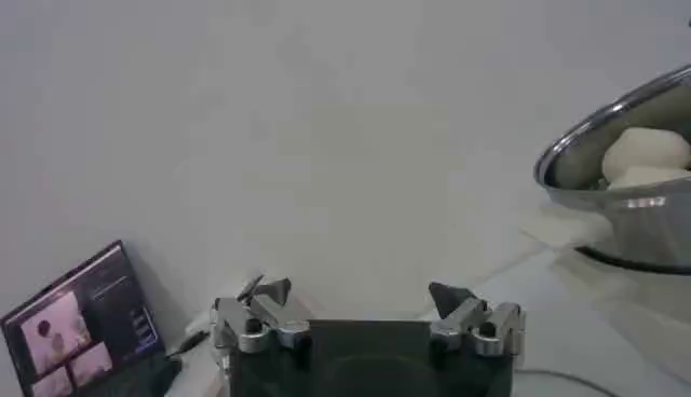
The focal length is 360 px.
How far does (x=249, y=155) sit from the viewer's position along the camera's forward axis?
0.688 m

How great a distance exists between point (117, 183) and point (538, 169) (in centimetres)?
76.6

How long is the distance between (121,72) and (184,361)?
1.808 ft

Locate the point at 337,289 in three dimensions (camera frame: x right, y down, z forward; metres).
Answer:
(-0.012, 0.185, 0.725)

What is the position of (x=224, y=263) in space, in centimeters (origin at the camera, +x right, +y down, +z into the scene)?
(-24.9, 13.6, 74.3)

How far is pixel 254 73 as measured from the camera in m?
0.654

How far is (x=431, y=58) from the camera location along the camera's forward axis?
60.9 cm

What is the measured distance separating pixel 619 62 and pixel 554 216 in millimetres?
420

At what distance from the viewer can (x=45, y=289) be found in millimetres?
795

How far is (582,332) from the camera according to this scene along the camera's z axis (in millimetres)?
449

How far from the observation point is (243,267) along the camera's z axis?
0.739 metres

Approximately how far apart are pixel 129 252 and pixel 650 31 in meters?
1.033

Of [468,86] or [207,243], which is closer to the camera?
[468,86]

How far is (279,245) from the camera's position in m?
0.720

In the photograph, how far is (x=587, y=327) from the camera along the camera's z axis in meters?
0.450

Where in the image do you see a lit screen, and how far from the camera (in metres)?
(82, 323), 0.765 metres

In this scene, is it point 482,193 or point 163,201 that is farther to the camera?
point 163,201
